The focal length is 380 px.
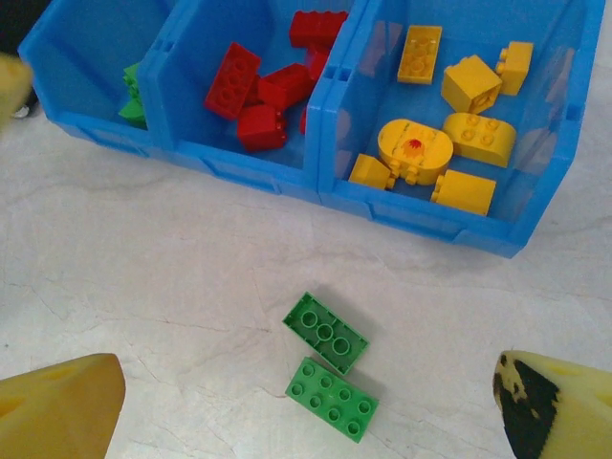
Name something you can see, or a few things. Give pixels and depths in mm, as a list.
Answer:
- blue tray (239,167): 322 mm

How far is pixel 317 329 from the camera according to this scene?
0.292m

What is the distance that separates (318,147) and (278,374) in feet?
0.604

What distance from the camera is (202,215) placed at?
375mm

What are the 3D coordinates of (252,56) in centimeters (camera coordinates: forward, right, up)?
(35.8, -4.7, 16.7)

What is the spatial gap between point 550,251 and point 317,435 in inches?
9.23

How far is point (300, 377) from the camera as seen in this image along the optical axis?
28.5cm

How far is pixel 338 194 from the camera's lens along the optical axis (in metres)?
0.294

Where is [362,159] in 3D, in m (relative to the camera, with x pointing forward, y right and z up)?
(0.324, 0.053, 0.062)

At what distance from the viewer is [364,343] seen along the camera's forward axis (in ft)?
0.932

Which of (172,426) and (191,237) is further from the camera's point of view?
(191,237)

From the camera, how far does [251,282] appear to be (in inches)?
13.38

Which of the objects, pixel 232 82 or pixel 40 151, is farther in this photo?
pixel 40 151

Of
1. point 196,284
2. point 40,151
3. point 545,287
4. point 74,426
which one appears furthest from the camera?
point 40,151

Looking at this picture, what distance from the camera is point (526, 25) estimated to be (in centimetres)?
33.7

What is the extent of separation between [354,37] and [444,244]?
17.9cm

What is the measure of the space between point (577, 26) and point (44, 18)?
44.9 centimetres

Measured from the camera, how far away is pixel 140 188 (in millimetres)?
402
